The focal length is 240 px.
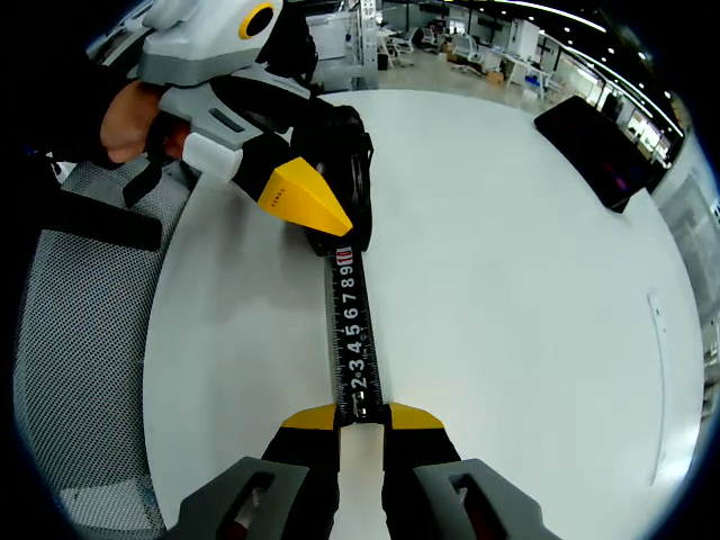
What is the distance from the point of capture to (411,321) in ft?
0.473

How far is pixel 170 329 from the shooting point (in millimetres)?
146

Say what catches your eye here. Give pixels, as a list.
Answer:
- mesh chair (80,338)

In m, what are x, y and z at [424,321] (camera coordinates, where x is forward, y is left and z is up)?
(0.144, -0.039, -0.022)

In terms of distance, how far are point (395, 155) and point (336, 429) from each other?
23.0 centimetres

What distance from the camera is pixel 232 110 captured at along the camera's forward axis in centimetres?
10.0

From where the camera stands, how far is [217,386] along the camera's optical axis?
12.9 centimetres

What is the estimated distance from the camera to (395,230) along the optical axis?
173 mm

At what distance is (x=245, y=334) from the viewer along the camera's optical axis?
0.471 feet

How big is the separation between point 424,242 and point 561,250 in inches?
5.48

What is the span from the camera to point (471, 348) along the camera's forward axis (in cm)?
13.5

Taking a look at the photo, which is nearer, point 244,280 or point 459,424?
point 459,424

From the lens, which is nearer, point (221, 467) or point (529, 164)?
point (221, 467)

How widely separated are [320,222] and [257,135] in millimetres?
63

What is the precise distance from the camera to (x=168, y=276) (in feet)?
0.554

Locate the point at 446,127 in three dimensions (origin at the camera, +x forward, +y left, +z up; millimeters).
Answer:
(239, -105, 200)

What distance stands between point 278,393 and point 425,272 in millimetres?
123

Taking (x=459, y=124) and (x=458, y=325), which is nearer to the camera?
(x=458, y=325)
